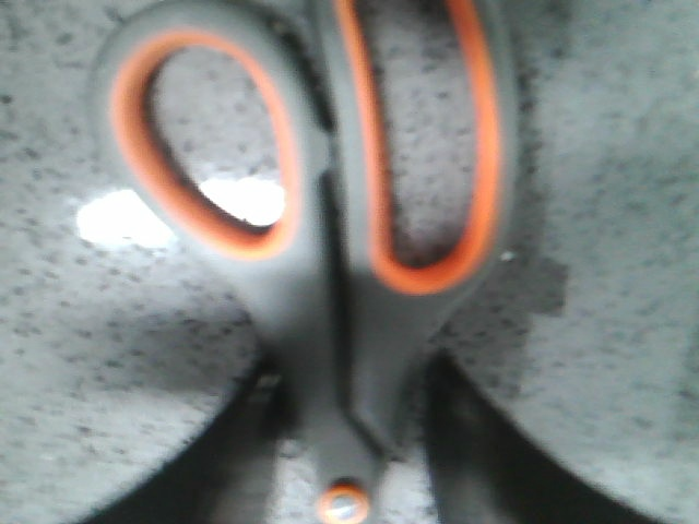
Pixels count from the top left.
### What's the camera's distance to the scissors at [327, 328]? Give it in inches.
4.4 inches.

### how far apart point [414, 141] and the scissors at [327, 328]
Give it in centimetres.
4.3 centimetres.

